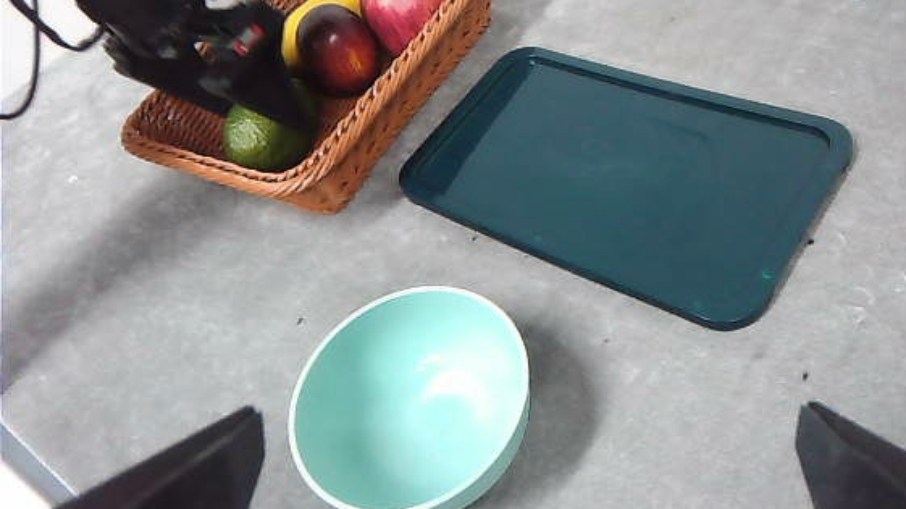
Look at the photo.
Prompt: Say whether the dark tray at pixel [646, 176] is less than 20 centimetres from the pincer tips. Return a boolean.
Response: False

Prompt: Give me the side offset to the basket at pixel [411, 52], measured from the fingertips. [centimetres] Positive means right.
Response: -8.2

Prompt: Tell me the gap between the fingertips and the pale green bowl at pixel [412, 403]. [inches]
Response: 11.5

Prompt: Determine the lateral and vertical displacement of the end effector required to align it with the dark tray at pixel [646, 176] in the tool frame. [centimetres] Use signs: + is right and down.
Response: 7.5, 5.1

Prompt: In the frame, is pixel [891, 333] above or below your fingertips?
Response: Above

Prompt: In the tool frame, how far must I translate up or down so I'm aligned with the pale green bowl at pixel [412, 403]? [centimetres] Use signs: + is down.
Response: 15.0

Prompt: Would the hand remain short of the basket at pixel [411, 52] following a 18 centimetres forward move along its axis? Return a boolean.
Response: True

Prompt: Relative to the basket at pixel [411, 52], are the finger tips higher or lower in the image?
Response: Lower

